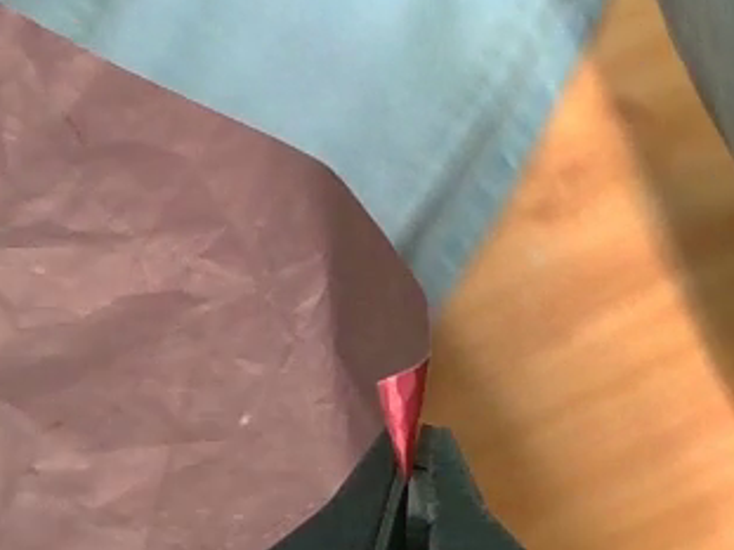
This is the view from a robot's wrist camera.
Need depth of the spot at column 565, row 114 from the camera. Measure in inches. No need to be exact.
13 inches
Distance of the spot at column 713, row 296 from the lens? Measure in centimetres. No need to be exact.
31 centimetres
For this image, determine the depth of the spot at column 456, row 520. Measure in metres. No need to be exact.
0.10 metres
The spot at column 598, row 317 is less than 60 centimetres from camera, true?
yes
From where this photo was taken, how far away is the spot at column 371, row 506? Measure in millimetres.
107 millimetres
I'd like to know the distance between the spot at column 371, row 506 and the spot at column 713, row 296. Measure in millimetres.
228 millimetres
